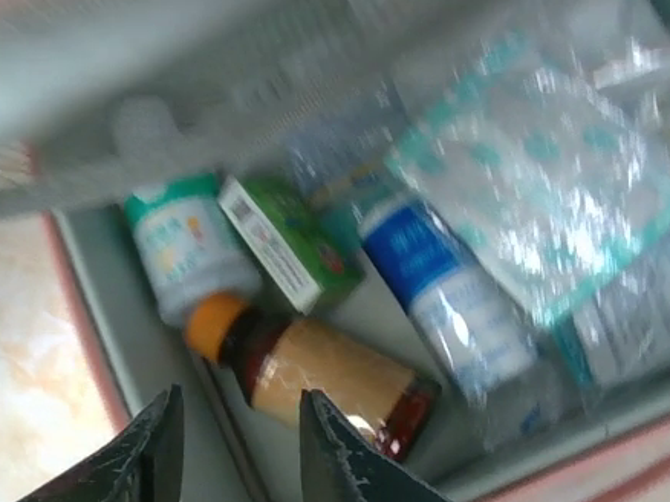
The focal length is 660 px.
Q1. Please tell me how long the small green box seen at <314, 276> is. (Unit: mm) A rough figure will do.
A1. around 64 millimetres

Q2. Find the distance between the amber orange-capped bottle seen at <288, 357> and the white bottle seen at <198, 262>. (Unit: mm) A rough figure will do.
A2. That's roughly 54 millimetres.

